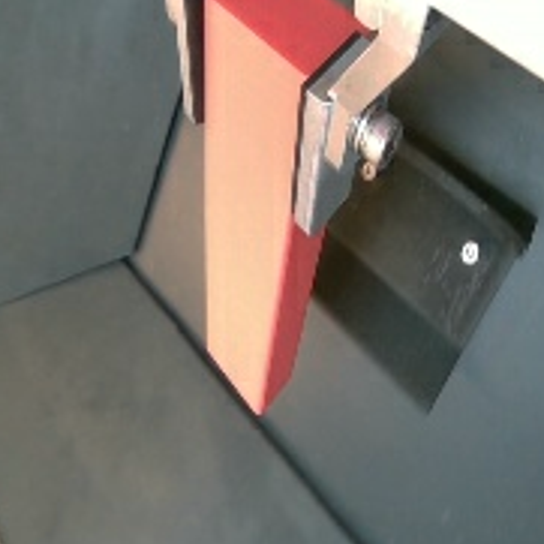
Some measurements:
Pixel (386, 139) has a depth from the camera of 10.0cm.
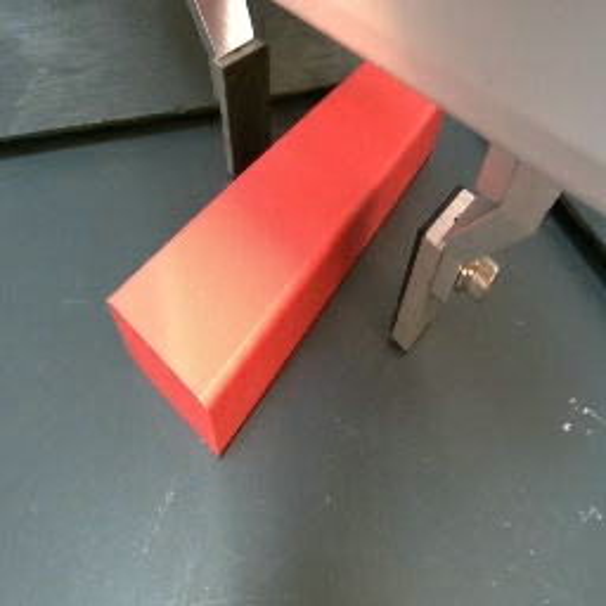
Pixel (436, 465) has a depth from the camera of 11.2cm.
